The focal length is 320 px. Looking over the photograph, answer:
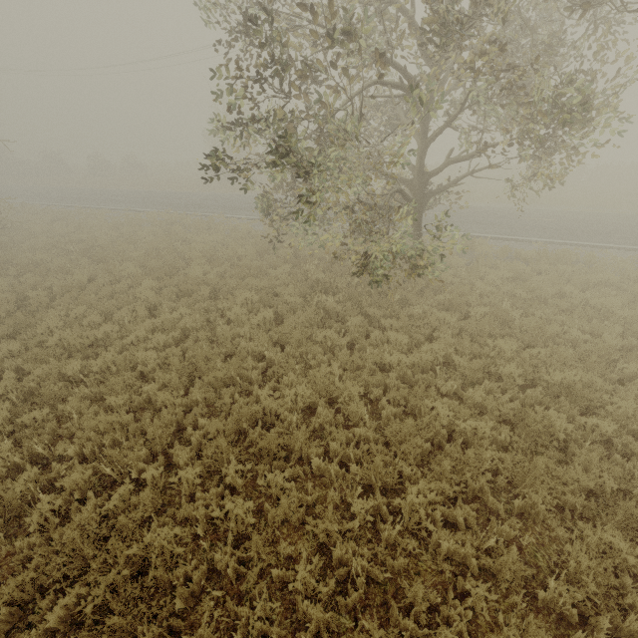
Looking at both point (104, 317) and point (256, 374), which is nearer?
point (256, 374)

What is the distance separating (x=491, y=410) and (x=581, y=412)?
6.09ft

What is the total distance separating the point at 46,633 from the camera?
11.7 ft

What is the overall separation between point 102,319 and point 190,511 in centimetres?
678

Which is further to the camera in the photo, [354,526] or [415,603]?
[354,526]

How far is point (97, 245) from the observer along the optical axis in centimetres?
1531

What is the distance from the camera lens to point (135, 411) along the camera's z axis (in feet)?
21.3

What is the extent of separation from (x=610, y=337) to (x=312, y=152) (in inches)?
322

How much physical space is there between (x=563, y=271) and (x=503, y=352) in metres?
6.33

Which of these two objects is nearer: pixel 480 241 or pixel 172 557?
pixel 172 557

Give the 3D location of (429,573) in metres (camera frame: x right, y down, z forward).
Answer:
(1.39, 3.21, 4.02)

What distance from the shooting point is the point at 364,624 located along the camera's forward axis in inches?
142

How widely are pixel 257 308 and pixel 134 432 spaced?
15.8 ft

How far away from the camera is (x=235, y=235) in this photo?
15.8 m

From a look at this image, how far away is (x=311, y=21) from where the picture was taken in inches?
266

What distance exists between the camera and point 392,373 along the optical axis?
6.88m

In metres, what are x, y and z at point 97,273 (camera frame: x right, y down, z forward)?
(-8.50, -1.74, 12.22)

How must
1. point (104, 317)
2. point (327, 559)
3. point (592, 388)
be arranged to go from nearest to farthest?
point (327, 559) < point (592, 388) < point (104, 317)

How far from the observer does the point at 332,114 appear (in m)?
6.36

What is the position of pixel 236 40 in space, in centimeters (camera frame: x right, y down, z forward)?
(-164, -557, 638)

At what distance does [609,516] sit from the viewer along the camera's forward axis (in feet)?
13.9

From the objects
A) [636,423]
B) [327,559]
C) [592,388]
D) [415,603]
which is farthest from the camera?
[592,388]

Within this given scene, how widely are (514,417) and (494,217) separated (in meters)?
15.1
